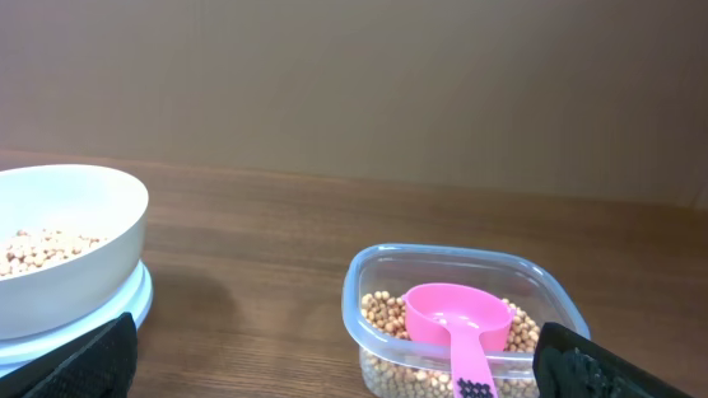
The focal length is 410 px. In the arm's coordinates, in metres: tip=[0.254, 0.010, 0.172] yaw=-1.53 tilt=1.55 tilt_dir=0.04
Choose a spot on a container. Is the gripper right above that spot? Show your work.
Container: at (411, 379)
Where the gripper would land: below the picture
Offset right in the picture ≈ 0.057 m
Offset up in the picture ≈ 0.114 m
Picture right, in the arm's axes = (cos(yaw), sin(yaw)) = (cos(-1.53), sin(-1.53)) = (0.041, -0.999)
Picture up, in the arm's axes = (-sin(yaw), cos(yaw)) = (0.999, 0.041)
Move = offset right * picture right + offset up * picture up = 0.057 * (0.041, -0.999) + 0.114 * (0.999, 0.041) = (0.116, -0.052) m
New position = tip + move = (0.254, 0.010) + (0.116, -0.052) = (0.370, -0.042) m
Distance to move = sqrt(0.116^2 + (-0.052)^2) = 0.127 m
Lined up (within 0.02 m)? 0.127 >= 0.02, so no
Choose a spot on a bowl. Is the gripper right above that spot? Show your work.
Bowl: at (37, 234)
Where the gripper would land: below the picture
Offset right in the picture ≈ -0.245 m
Offset up in the picture ≈ 0.221 m
Picture right, in the arm's axes = (cos(yaw), sin(yaw)) = (cos(-1.53), sin(-1.53)) = (0.041, -0.999)
Picture up, in the arm's axes = (-sin(yaw), cos(yaw)) = (0.999, 0.041)
Move = offset right * picture right + offset up * picture up = -0.245 * (0.041, -0.999) + 0.221 * (0.999, 0.041) = (0.211, 0.254) m
New position = tip + move = (0.254, 0.010) + (0.211, 0.254) = (0.465, 0.264) m
Distance to move = sqrt(0.211^2 + 0.254^2) = 0.330 m
Lined up (within 0.02 m)? 0.330 >= 0.02, so no
